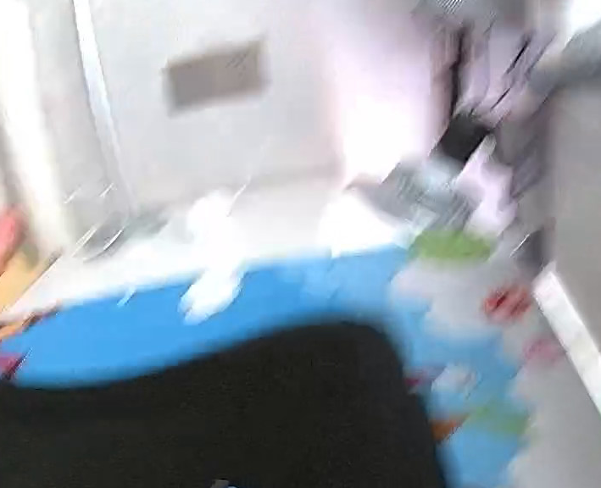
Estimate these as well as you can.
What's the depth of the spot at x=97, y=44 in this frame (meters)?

Close to 0.848 m.

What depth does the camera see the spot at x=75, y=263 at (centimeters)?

The camera is 81.4 cm from the spot at x=75, y=263.

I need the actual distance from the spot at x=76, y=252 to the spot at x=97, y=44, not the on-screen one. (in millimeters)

The distance is about 361 mm.

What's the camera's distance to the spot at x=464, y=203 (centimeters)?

It's 58.5 cm away.

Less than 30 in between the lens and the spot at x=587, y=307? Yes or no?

Yes

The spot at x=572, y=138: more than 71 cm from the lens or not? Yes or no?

No

